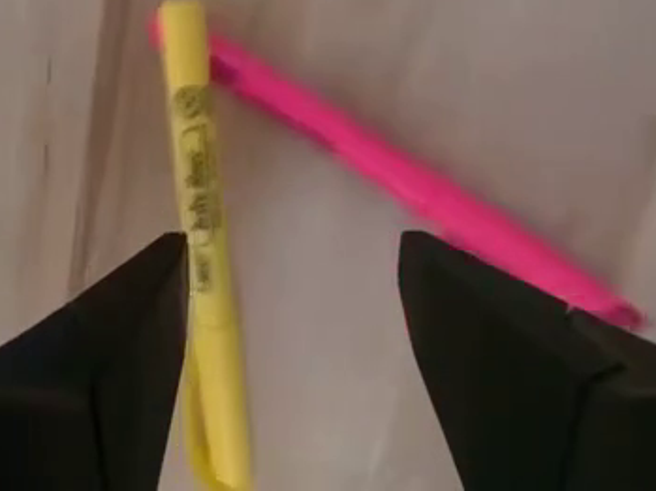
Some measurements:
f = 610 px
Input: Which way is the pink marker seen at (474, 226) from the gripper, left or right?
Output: Right.
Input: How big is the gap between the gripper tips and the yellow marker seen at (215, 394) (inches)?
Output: 2.5 inches.
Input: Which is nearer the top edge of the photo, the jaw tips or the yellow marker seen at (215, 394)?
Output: The jaw tips.
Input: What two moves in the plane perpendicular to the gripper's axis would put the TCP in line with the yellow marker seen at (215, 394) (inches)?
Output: Left 0.7 inches, down 2.1 inches.
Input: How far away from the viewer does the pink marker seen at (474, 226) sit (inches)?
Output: 5.7 inches.
